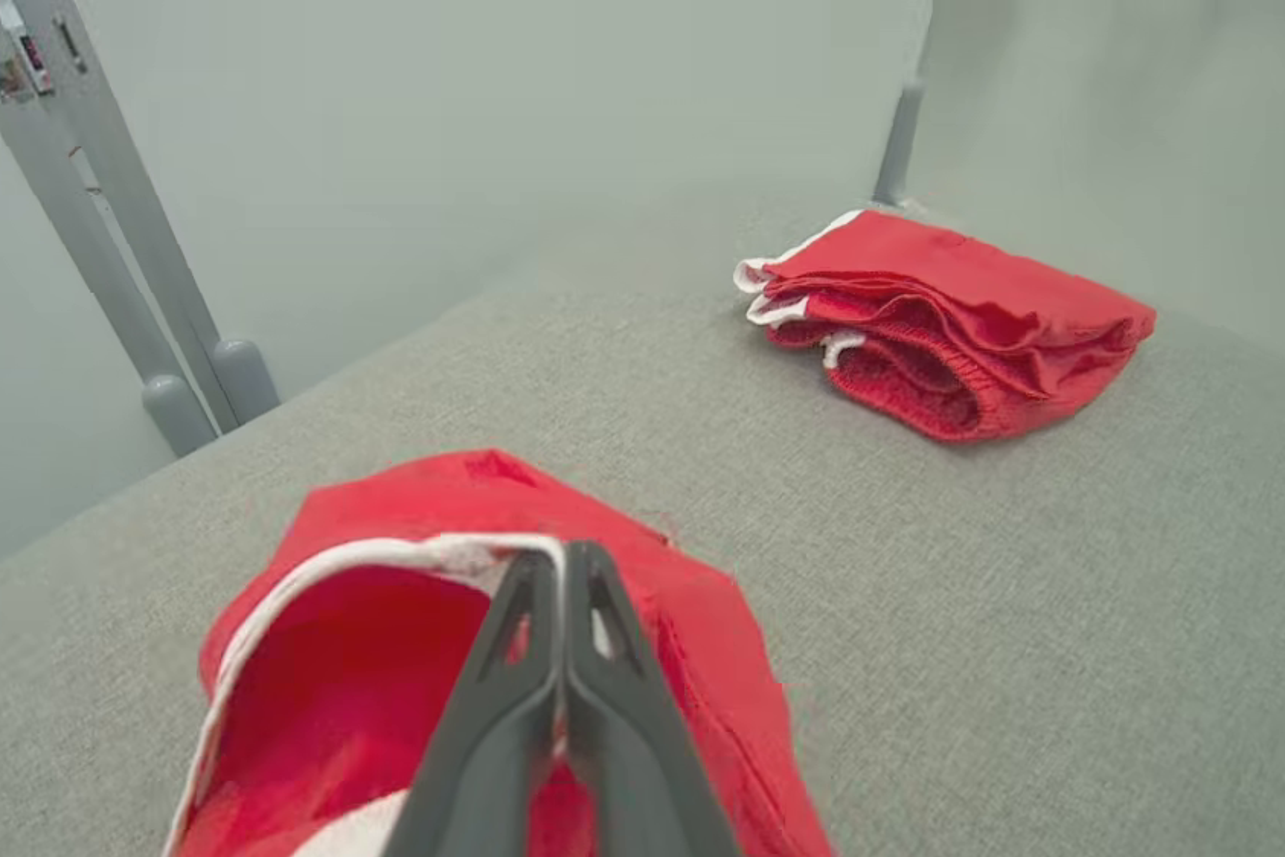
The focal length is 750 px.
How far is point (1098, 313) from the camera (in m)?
0.35
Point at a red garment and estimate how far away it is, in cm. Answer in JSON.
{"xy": [974, 340], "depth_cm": 32.8}
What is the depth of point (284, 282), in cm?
68.4
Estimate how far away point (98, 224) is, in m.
0.56
